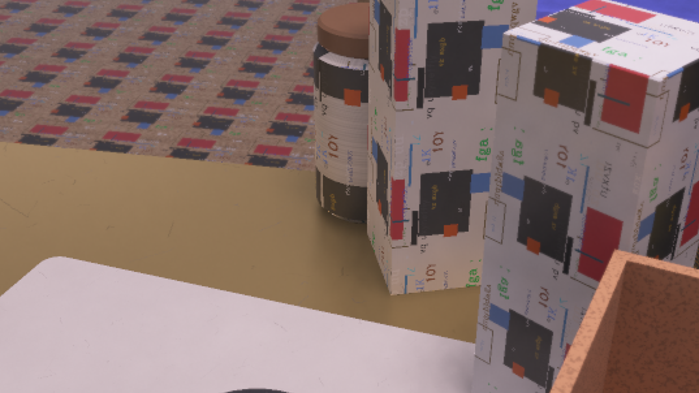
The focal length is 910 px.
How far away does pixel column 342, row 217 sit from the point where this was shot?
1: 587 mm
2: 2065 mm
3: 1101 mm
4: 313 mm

1

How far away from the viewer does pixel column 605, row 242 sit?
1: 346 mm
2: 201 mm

1

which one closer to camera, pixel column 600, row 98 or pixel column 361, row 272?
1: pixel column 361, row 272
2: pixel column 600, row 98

2

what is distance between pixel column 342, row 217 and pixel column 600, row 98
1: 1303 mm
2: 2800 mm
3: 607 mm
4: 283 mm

4

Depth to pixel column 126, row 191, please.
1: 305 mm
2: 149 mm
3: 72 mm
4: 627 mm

4

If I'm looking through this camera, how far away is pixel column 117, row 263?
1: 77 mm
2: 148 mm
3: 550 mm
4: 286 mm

3

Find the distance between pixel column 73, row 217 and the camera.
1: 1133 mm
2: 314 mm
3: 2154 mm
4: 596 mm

4

